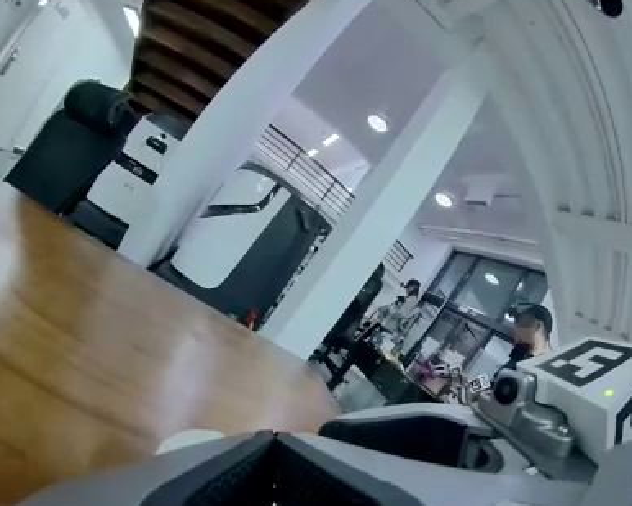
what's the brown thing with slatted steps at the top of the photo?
it looks like the underside of a staircase.
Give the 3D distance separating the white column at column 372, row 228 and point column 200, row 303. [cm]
86.4 centimeters
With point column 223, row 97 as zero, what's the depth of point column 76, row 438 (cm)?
-100.3 centimeters
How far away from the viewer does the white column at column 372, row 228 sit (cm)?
118.4 centimeters
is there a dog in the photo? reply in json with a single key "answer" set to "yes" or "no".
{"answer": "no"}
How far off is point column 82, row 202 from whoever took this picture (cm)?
136.7 centimeters
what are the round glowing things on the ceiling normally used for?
they're lights, used to light up the room.
